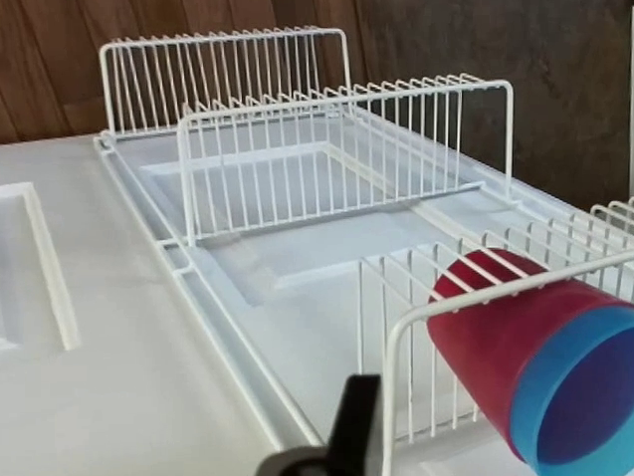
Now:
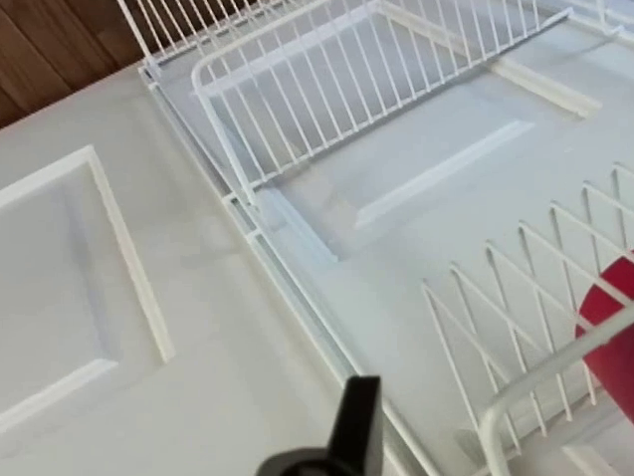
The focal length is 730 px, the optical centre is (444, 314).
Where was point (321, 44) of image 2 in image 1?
[270, 160]
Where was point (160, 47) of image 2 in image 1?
[122, 127]
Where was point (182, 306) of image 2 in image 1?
[97, 313]
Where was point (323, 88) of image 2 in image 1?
[266, 189]
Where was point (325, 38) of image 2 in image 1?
[274, 157]
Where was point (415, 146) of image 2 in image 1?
[338, 244]
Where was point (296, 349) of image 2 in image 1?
[200, 359]
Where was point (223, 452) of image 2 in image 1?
[113, 422]
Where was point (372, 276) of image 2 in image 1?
[281, 322]
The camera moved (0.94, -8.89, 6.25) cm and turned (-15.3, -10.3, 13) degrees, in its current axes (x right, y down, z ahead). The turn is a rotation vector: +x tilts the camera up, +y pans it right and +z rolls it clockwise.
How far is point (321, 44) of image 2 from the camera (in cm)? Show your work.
Same point in image 1: (270, 160)
Lens distortion: small
With the camera's turn undone = (270, 160) rotated by (15.3, 10.3, -13) degrees = (340, -19)
Parallax in y = -19 - 44 = -63 px
Pixels from centre = -19 - 314 = -333 px
Depth = (focal length * move down - pixels from centre * move ahead) / parallax = (730 * (-8.89) - (-333) * 6.25) / (-63) = (-6489.7 - (-2081.25)) / (-63) = -4408.45 / (-63) = 70.0 cm
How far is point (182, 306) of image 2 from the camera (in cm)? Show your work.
Same point in image 1: (97, 313)
Lens distortion: small
With the camera's turn undone = (97, 313) rotated by (15.3, 10.3, -13) degrees = (227, 183)
Parallax in y = 183 - 306 = -123 px
Pixels from centre = 183 - 314 = -131 px
Depth = (focal length * move down - pixels from centre * move ahead) / parallax = (730 * (-8.89) - (-131) * 6.25) / (-123) = (-6489.7 - (-818.75)) / (-123) = -5670.95 / (-123) = 46.1 cm
